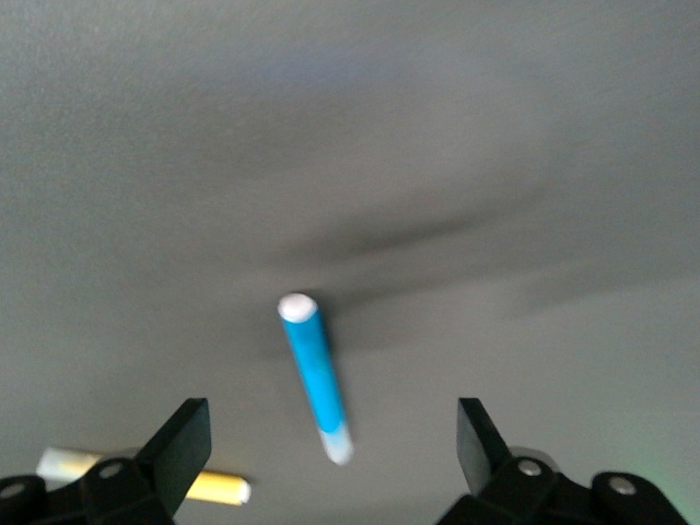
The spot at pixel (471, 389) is 0 millimetres above the tabletop.
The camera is 144 millimetres above the tabletop.
